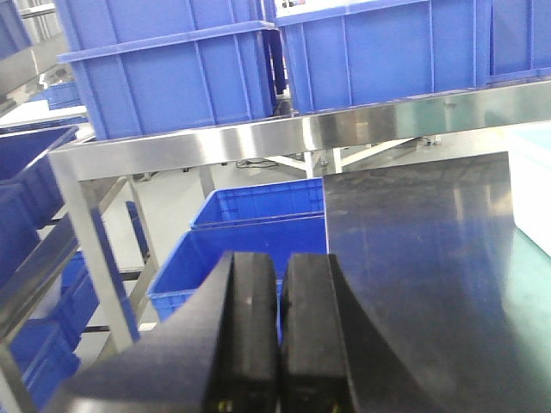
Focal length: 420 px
[INFO] measured depth of the spot at x=472, y=279: 15.2 inches
[INFO] the spot at x=442, y=90 depth: 27.8 inches
[INFO] distance camera to the spot at x=479, y=26: 26.4 inches
[INFO] depth at the spot at x=539, y=226: 15.9 inches
[INFO] viewer distance to the spot at x=93, y=314: 56.5 inches
[INFO] depth reading for the spot at x=419, y=270: 16.2 inches
